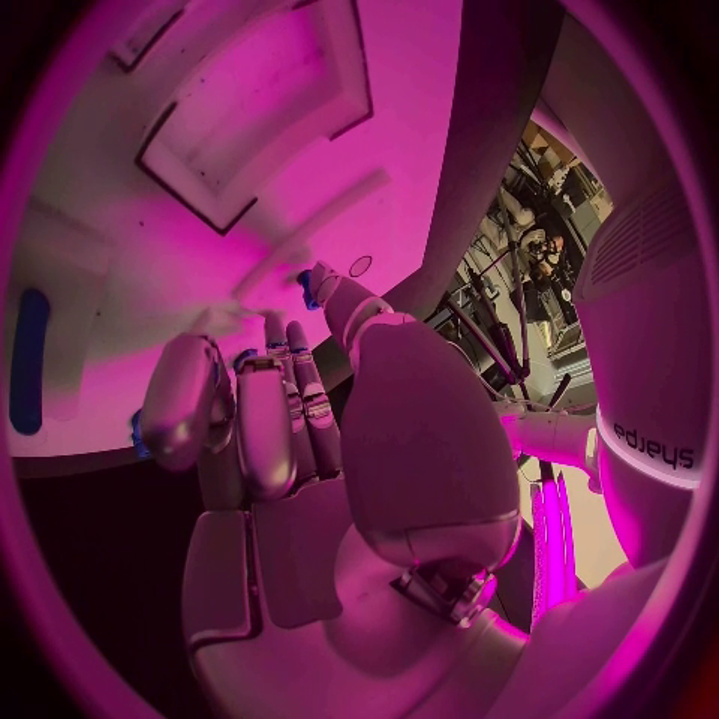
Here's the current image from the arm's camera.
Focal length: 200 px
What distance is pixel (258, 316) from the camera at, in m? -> roughly 0.141 m
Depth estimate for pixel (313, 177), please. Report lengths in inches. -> roughly 3.2 in
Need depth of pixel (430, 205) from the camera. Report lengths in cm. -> roughly 15.1 cm
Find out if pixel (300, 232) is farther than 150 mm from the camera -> no
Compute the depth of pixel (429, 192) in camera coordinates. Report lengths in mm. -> roughly 134 mm
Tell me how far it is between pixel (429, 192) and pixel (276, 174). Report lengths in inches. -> roughly 5.1 in
